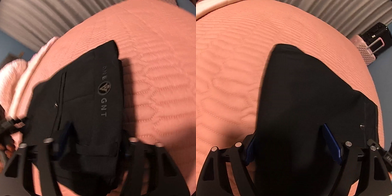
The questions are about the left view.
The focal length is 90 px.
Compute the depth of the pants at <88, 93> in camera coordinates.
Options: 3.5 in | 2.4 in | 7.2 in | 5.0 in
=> 5.0 in
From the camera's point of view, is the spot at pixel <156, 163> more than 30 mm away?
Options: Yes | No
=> Yes
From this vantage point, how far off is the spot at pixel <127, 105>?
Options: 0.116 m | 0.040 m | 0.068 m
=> 0.116 m
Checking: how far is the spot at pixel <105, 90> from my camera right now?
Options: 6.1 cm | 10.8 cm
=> 10.8 cm
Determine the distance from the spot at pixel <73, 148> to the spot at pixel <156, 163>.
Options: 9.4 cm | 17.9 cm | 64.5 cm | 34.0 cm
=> 9.4 cm
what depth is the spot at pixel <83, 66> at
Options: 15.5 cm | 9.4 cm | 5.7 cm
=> 15.5 cm
